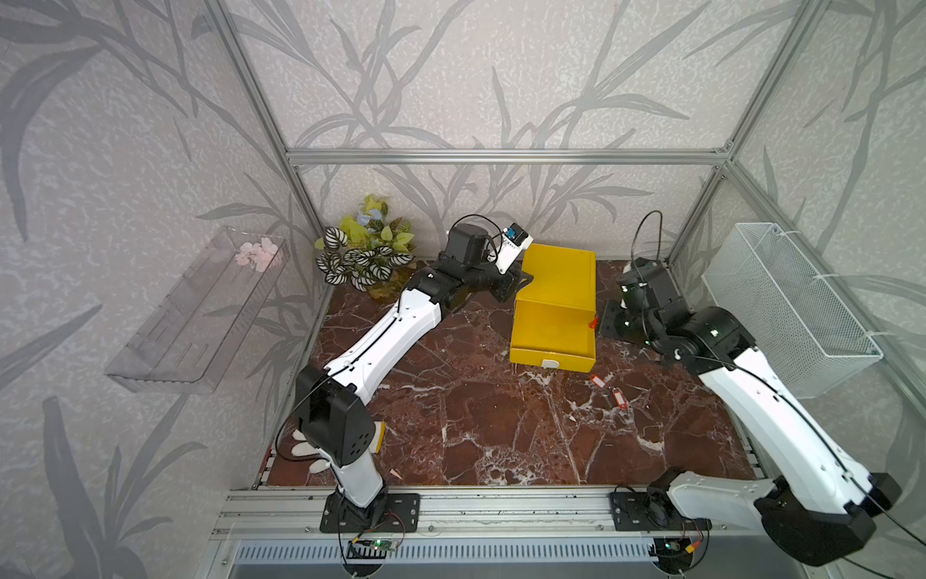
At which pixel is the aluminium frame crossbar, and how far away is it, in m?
(295, 158), 0.952 m
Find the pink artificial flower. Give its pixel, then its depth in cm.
(260, 255), 78.2 cm
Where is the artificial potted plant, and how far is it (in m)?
(370, 252), 0.874 m
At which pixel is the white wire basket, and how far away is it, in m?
(821, 347), 0.589 m
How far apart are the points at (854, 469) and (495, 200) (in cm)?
93.2
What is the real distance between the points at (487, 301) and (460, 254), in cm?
52.6
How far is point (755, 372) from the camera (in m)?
0.421
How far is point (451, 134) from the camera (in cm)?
93.6
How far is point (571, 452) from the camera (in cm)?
83.3
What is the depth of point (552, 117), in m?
0.909
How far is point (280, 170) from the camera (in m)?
0.963
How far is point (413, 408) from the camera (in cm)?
89.9
